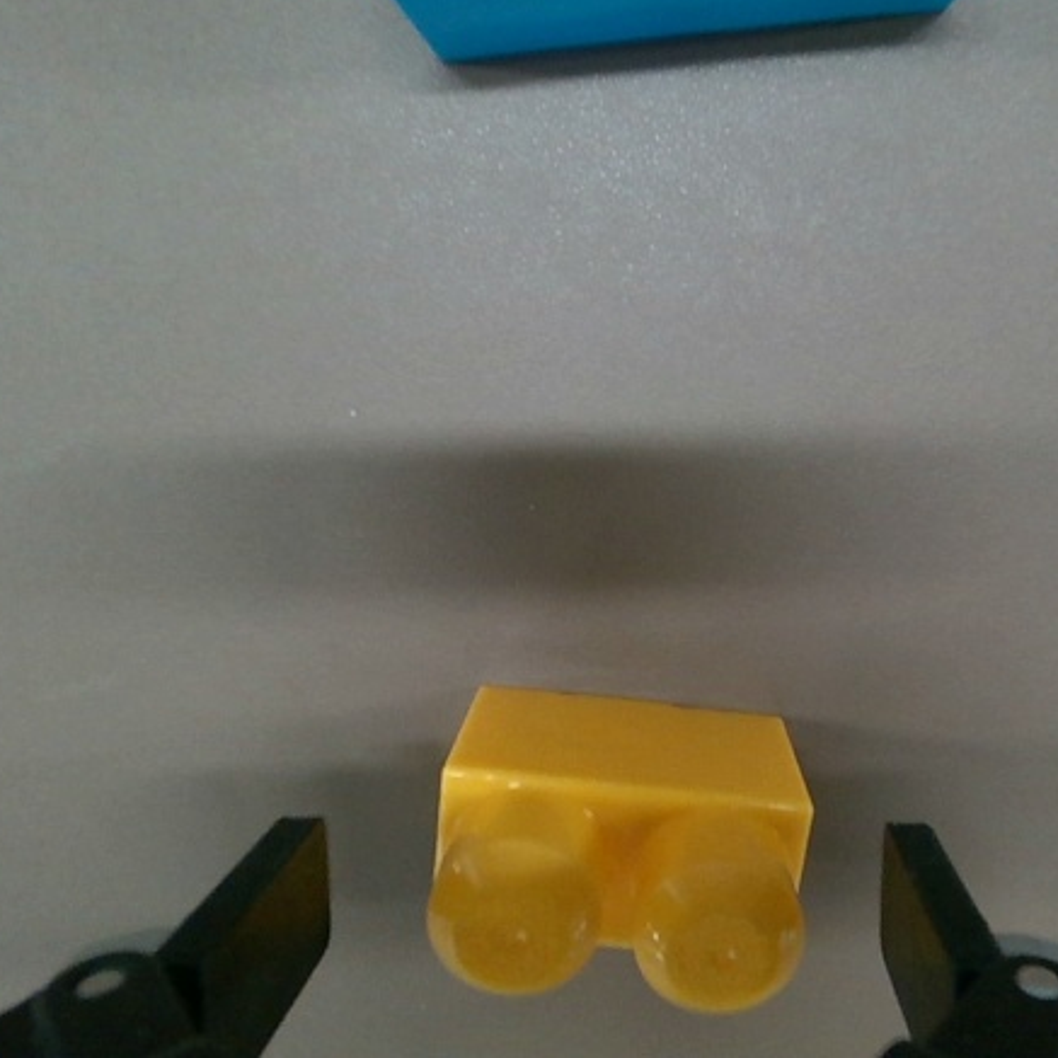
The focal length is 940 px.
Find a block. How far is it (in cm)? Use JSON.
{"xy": [637, 826], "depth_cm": 15.5}
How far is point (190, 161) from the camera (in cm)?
16.7
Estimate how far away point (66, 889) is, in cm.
18.9
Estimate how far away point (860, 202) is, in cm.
17.4
